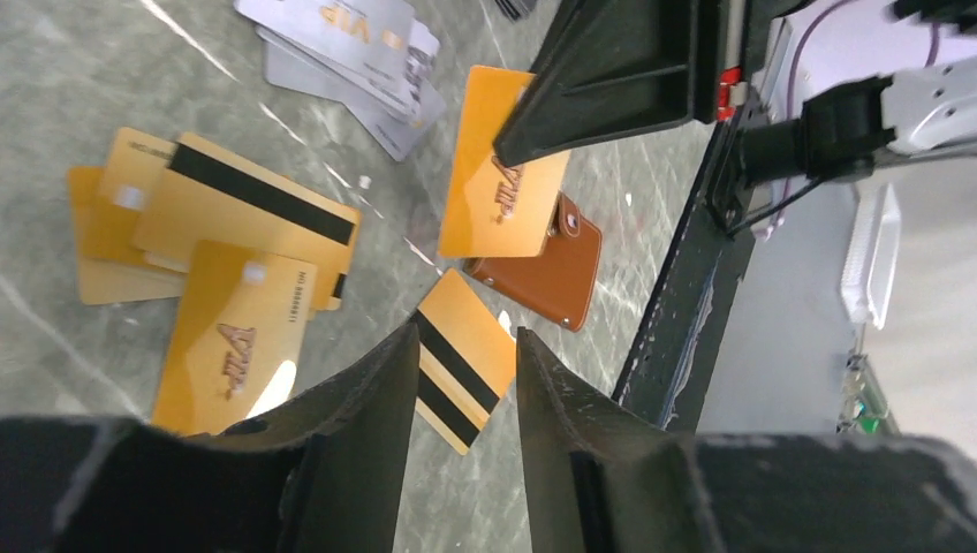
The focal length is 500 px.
<question>If the gold card at (x=235, y=342) stays put and the orange-gold VIP credit card at (x=500, y=207) is nudged sideways toward it, is the orange-gold VIP credit card at (x=500, y=207) nudged right or left?
A. right
B. left</question>
<answer>B. left</answer>
<question>In a Cartesian frame with y pointing up over the image, would subtracting the y of the gold card at (x=235, y=342) from the y of the orange-gold VIP credit card at (x=500, y=207) give a positive or negative number?
A. negative
B. positive</question>
<answer>B. positive</answer>
<question>In image coordinates where y increases downward, which object has the smaller y value: the gold card at (x=235, y=342) or the orange-gold VIP credit card at (x=500, y=207)?
A. the gold card
B. the orange-gold VIP credit card</question>
<answer>B. the orange-gold VIP credit card</answer>
<question>If the orange-gold VIP credit card at (x=500, y=207) is nudged a bit to the left in the camera view, does the horizontal gap between it and the gold card at (x=235, y=342) shrink?
A. yes
B. no</question>
<answer>A. yes</answer>
